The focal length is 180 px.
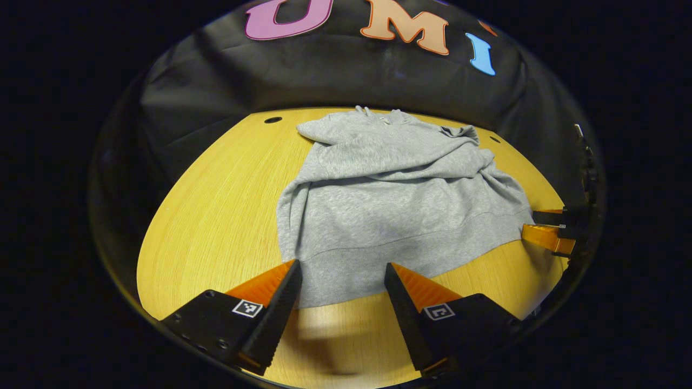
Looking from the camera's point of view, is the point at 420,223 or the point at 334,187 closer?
the point at 420,223

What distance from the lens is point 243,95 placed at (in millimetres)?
405

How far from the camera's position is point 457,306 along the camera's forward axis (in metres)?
0.060

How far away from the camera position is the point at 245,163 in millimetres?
255

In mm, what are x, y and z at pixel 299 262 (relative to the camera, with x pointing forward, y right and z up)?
(135, -40, -63)

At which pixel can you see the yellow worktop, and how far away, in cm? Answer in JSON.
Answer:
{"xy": [217, 216], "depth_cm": 17.3}

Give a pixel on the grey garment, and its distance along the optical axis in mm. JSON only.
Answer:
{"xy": [388, 211], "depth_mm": 176}

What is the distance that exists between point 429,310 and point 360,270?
8.2 cm

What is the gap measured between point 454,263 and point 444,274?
0.017 meters

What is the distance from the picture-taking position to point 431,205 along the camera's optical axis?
183 mm

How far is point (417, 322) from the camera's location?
6.0 cm

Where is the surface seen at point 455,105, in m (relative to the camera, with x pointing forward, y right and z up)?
(0.459, 0.408, 0.397)

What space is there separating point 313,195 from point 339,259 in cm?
8.7

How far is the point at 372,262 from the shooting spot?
0.145 metres

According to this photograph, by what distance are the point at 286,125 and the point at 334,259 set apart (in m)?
0.381

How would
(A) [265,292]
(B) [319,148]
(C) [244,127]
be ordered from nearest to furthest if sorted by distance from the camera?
(A) [265,292]
(B) [319,148]
(C) [244,127]

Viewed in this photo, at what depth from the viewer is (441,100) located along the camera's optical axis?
0.456 meters

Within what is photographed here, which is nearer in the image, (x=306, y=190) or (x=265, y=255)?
(x=265, y=255)

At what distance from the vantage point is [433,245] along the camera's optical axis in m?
0.153
